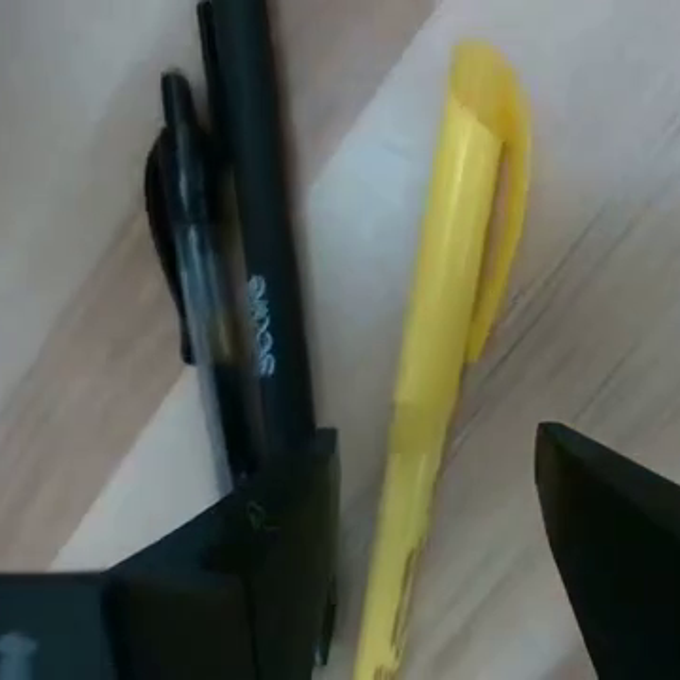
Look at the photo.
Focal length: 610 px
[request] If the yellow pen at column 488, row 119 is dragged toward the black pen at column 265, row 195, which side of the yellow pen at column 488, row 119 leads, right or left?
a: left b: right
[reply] a: left
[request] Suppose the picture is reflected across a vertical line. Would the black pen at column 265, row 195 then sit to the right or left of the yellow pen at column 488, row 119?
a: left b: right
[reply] b: right
